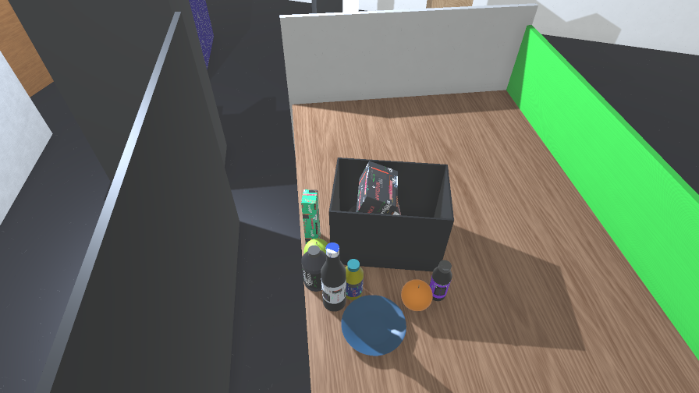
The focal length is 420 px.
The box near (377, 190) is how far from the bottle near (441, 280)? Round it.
27 centimetres.
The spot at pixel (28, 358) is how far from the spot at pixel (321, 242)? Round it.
144 centimetres.
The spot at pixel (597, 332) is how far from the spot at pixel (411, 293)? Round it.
47 centimetres.
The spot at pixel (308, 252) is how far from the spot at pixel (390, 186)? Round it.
26 centimetres.
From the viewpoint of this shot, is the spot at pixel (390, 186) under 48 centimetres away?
No.
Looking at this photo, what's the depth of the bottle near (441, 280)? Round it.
103 centimetres.
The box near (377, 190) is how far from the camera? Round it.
104 centimetres.
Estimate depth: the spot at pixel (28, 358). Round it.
169 centimetres.
